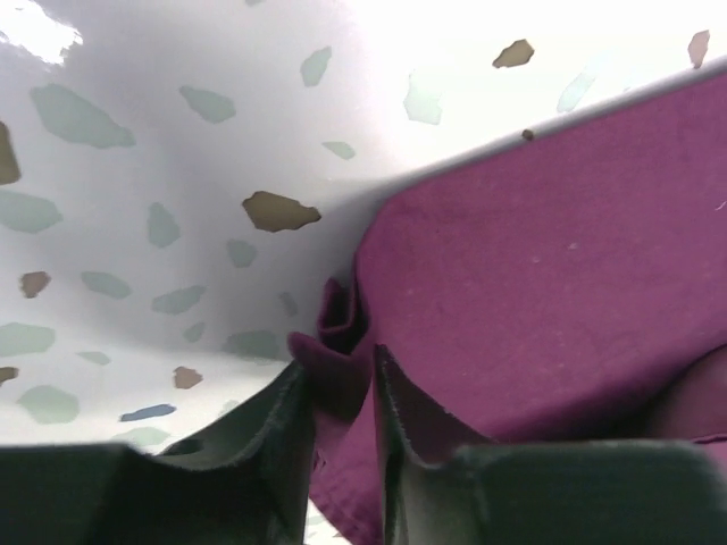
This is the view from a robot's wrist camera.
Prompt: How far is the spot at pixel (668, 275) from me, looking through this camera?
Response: It's about 19 centimetres away.

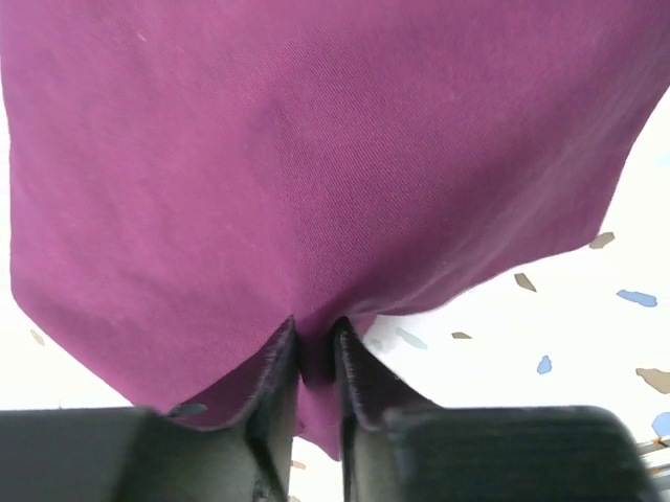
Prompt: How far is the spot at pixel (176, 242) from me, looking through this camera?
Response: It's about 17 centimetres away.

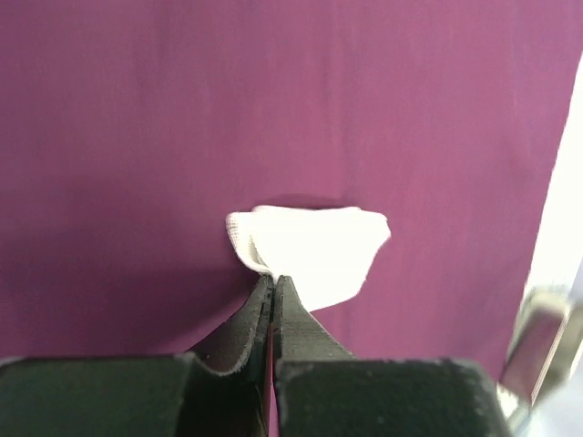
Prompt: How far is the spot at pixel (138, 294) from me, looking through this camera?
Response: It's about 12 centimetres away.

